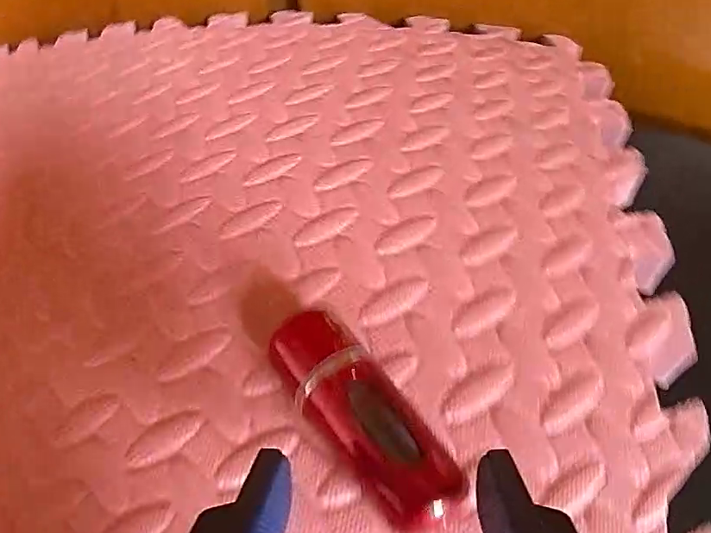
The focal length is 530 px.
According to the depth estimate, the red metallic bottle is 13.8 centimetres from the camera.
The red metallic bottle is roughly 2.3 centimetres across.
